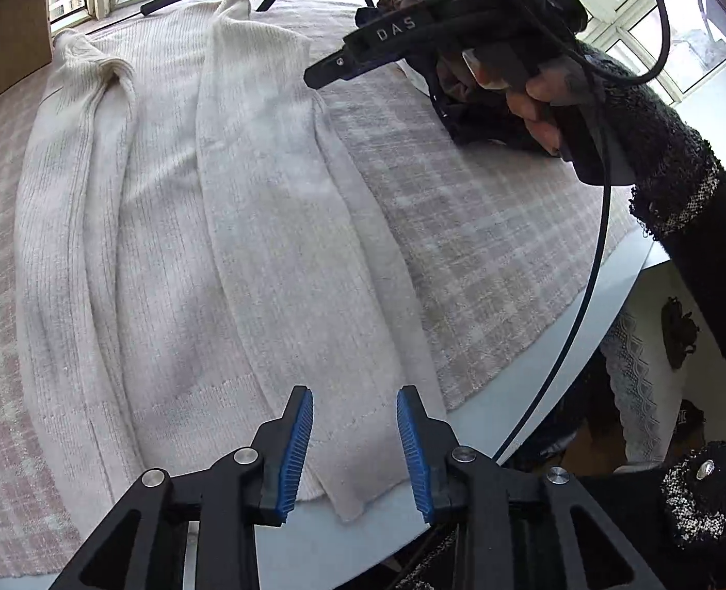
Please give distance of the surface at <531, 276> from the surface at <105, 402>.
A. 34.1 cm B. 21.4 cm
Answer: A
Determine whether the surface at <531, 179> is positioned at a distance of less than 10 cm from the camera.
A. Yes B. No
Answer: B
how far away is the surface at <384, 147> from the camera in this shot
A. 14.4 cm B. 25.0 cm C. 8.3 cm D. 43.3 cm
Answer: B
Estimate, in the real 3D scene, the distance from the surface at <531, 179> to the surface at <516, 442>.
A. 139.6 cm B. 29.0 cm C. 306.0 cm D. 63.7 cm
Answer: B
